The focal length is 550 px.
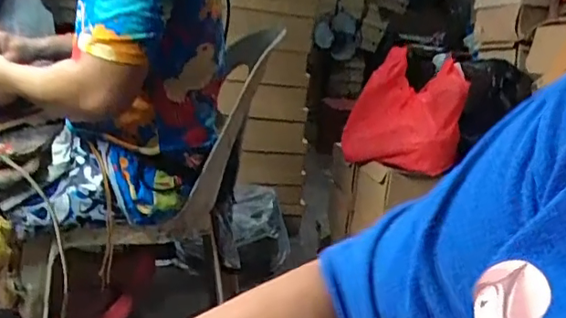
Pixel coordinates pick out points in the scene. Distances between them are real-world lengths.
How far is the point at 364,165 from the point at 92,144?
1.772 feet

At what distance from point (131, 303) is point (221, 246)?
26.2cm

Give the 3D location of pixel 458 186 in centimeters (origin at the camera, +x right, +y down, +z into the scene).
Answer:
(8.1, 1.3, 25.6)

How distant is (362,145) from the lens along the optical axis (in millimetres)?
1121

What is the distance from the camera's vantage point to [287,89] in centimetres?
194.7

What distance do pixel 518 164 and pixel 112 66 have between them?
2.345 feet

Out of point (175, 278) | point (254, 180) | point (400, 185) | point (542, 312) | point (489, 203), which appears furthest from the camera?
point (254, 180)

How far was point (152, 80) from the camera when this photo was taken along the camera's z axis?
88.5 cm

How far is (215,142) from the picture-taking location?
104.9cm

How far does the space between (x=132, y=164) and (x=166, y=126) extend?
4.74 inches

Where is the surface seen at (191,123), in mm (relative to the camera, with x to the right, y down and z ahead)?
(-166, -64, 1002)

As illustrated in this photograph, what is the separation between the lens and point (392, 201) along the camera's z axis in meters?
1.144

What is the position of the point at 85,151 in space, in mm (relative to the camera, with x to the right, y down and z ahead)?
(-332, -13, 929)

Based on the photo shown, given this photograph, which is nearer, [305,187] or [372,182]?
[372,182]

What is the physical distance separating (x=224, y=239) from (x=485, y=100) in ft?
2.023

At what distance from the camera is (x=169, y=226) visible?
1019 mm

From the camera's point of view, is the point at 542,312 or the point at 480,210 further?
the point at 480,210

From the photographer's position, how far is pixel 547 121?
0.711ft

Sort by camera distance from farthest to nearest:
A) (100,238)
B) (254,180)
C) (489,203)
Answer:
(254,180), (100,238), (489,203)

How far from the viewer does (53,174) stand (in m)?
0.912

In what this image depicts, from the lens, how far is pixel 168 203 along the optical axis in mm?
974

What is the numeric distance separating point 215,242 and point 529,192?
930 millimetres

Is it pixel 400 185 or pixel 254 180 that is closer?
pixel 400 185
